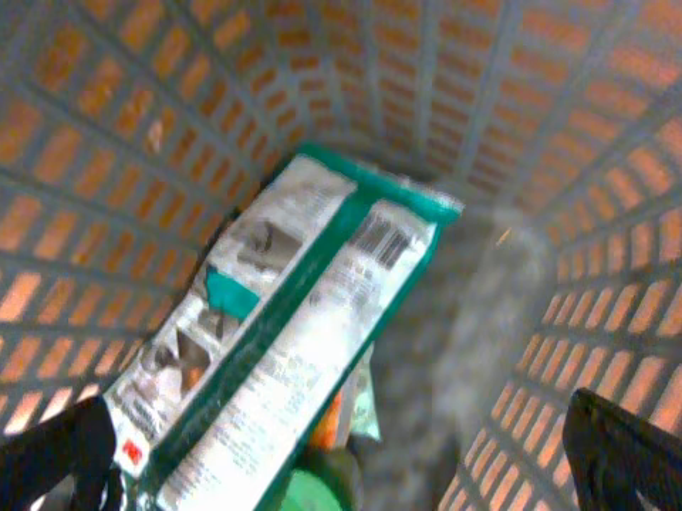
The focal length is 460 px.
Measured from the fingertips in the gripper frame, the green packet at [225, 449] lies 7 centimetres to the left, 15 centimetres down and 13 centimetres forward.
